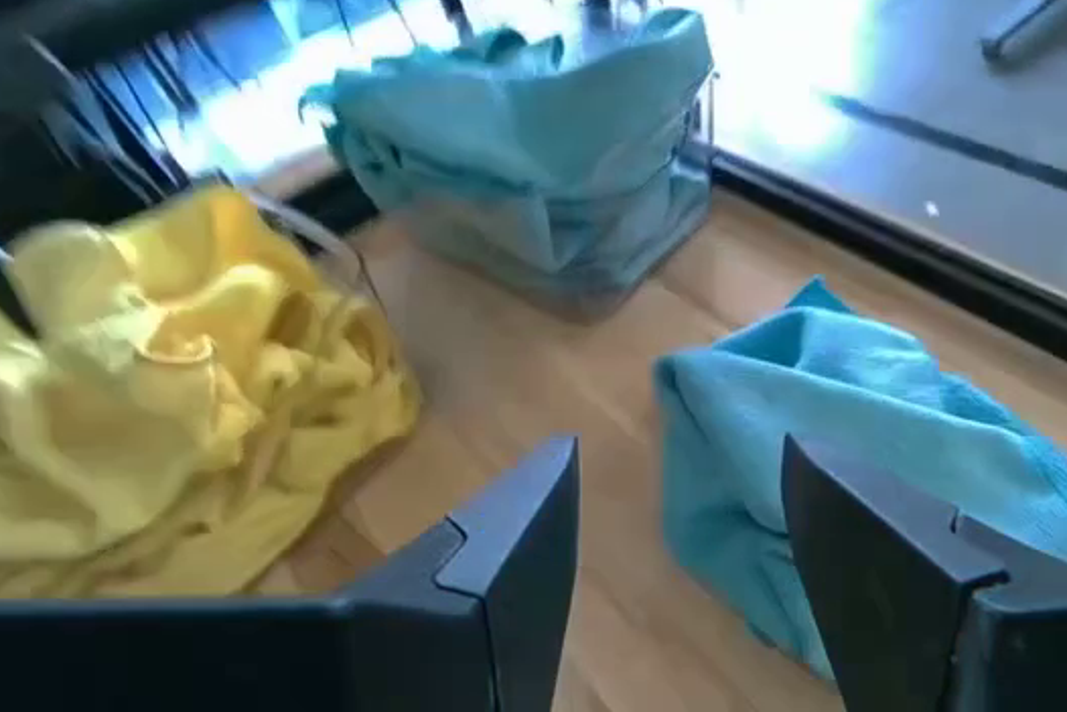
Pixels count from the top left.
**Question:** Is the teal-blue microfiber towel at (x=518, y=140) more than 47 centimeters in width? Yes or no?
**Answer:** No.

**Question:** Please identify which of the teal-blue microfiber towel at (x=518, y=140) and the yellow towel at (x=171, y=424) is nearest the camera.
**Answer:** It looks like the yellow towel is nearer.

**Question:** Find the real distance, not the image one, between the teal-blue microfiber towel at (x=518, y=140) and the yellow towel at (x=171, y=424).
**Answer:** I'd say 21.5 centimeters.

